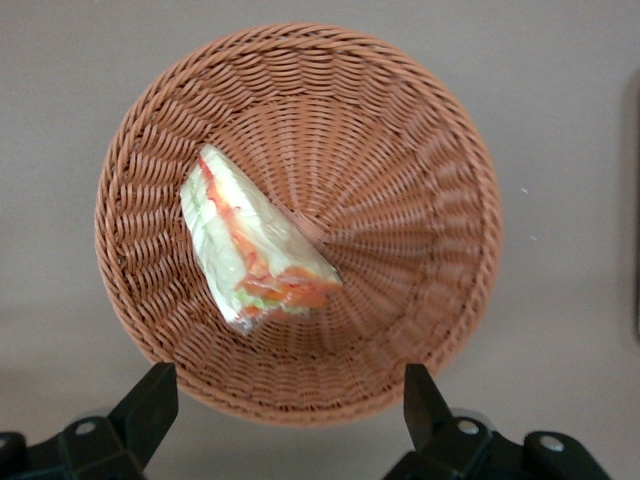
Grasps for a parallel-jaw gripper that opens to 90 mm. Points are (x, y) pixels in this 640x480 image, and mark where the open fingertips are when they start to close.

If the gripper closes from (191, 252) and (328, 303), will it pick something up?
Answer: No

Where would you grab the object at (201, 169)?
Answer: [[219, 319], [300, 232]]

